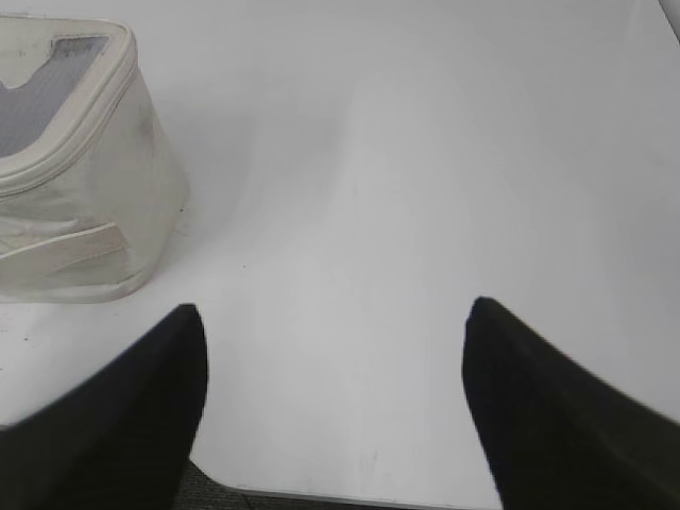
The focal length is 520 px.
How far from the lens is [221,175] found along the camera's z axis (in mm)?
463

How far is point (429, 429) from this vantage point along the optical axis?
32.9 centimetres

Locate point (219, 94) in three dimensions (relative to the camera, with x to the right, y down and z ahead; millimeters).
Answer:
(-124, -143, 527)

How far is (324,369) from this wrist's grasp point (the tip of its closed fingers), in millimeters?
243

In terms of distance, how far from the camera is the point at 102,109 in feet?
0.984

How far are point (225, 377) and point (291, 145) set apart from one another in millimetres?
223

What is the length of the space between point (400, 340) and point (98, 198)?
21.5 centimetres

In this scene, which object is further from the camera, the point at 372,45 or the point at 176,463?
the point at 372,45

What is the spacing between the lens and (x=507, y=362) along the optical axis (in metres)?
0.096

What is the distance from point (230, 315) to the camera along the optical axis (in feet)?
1.254

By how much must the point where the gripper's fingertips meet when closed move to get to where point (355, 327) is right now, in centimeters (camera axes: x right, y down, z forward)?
(1.1, 4.0, 25.1)

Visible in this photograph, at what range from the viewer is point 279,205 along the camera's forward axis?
44.0 centimetres

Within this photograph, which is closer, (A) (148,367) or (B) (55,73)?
(A) (148,367)

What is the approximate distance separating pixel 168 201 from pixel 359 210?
153 millimetres

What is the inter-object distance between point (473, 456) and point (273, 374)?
0.450ft

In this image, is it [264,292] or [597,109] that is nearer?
[264,292]

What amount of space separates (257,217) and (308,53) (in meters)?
0.222

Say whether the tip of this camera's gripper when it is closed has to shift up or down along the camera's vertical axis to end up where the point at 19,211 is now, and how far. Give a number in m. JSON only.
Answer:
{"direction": "up", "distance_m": 0.039}

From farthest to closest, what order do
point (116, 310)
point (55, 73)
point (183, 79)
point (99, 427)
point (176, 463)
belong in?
point (183, 79) → point (116, 310) → point (55, 73) → point (176, 463) → point (99, 427)

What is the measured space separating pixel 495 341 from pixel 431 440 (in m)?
0.251

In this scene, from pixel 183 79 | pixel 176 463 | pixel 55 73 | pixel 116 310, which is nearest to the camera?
pixel 176 463

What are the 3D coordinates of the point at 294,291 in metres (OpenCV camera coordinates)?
(-0.036, 0.042, 0.391)

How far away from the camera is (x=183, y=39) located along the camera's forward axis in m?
0.583

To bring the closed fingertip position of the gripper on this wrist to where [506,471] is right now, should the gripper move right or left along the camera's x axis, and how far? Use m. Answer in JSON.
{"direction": "right", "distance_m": 0.032}

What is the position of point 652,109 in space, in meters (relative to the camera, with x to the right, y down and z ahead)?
(0.290, -0.118, 0.491)

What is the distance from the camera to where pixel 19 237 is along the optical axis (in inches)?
12.33

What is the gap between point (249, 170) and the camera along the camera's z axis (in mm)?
465
